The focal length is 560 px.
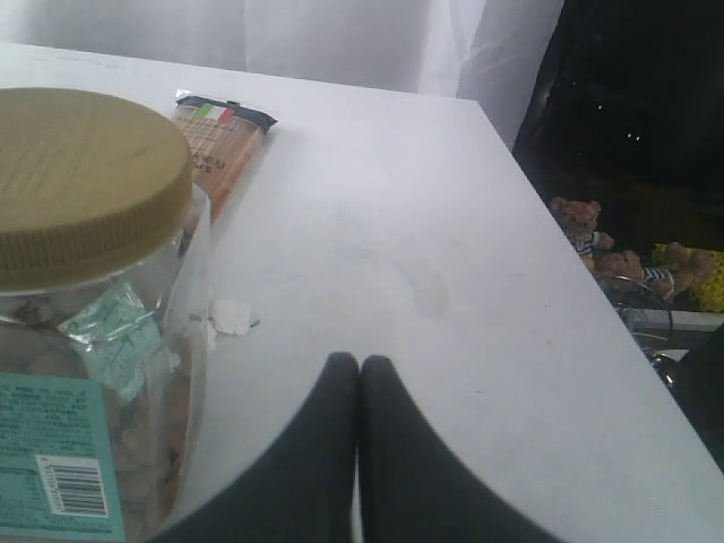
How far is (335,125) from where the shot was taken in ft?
1.89

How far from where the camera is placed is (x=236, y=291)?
0.35 m

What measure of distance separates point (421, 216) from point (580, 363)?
0.17 meters

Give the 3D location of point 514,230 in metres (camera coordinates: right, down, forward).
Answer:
(0.125, -0.013, 0.455)

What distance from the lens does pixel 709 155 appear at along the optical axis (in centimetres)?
96.0

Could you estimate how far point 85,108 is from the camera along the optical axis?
0.643ft

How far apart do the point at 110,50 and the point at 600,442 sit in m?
0.67

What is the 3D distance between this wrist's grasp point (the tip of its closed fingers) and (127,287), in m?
0.09

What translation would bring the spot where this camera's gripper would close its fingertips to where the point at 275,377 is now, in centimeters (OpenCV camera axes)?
(-4.6, 3.9, 18.2)

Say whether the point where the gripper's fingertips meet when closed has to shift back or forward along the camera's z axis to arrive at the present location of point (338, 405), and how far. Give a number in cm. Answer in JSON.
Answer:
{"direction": "back", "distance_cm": 2.7}

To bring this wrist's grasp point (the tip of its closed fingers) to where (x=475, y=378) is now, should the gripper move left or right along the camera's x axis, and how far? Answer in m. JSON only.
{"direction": "right", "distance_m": 0.066}

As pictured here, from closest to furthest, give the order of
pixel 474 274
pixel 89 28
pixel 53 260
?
pixel 53 260
pixel 474 274
pixel 89 28

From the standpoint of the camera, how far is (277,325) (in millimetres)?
334

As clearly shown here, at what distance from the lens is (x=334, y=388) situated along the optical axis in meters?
0.10

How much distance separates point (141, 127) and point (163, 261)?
5.0 centimetres

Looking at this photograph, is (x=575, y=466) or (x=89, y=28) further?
(x=89, y=28)

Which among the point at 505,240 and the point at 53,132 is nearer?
the point at 53,132

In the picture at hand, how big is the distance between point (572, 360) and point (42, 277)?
11.53 inches

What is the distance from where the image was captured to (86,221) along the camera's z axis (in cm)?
14.8

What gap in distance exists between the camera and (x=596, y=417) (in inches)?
12.09

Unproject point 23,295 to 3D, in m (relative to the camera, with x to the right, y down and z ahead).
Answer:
(-0.092, 0.013, 0.153)

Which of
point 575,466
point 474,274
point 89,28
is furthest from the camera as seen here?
point 89,28

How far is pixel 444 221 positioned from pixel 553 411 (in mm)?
186

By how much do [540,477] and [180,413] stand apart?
6.78 inches

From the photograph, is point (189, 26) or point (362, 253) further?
point (189, 26)

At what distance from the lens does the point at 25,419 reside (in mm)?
178

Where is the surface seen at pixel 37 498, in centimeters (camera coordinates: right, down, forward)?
(-11.7, 9.1, 20.3)
